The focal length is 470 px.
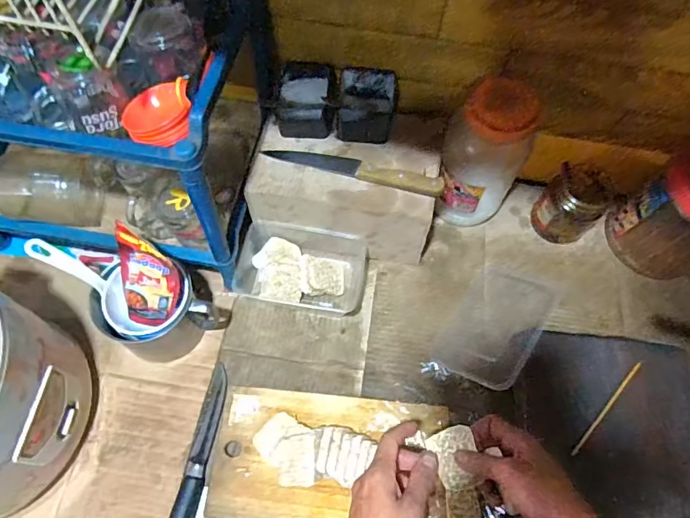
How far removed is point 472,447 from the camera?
18.61 inches

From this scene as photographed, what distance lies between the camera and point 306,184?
2.064 ft

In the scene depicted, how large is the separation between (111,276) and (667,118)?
0.754 meters

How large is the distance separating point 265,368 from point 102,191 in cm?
33.7

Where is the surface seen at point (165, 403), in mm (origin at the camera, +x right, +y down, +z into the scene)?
(-234, 188, 609)

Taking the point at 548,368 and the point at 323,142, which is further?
the point at 323,142

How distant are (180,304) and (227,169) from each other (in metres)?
0.222

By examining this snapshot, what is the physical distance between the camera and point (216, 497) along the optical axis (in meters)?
0.563

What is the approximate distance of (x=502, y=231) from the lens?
0.764 metres

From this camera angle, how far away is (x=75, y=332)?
0.654m

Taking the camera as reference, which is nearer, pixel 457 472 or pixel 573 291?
pixel 457 472

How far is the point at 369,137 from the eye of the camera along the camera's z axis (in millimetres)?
683

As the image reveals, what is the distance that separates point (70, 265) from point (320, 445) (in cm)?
36.5

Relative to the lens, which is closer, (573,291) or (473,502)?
(473,502)

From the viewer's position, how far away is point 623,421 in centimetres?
57.9

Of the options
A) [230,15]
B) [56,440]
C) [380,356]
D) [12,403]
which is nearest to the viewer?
[12,403]

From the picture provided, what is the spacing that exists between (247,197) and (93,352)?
0.304m

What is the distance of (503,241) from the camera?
753 millimetres

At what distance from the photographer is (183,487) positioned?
569mm

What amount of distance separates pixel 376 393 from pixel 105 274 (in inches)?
15.16

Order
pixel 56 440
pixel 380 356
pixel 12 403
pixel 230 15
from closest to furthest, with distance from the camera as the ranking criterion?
pixel 12 403
pixel 56 440
pixel 230 15
pixel 380 356

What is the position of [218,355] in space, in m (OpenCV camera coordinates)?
(-0.176, 0.134, 0.650)

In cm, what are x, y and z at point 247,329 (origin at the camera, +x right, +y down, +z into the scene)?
(-14.0, 10.2, 67.2)
